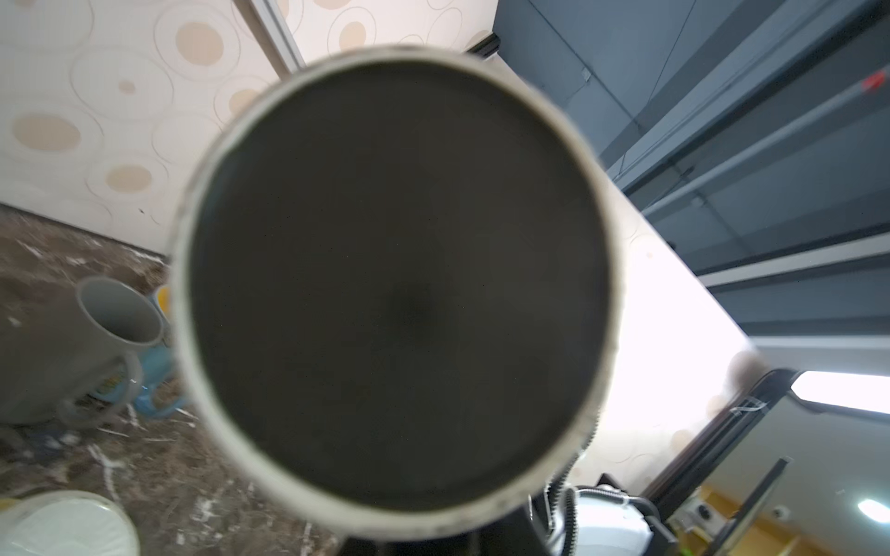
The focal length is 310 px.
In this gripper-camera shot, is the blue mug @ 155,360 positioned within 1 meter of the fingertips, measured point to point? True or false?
True

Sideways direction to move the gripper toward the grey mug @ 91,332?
left

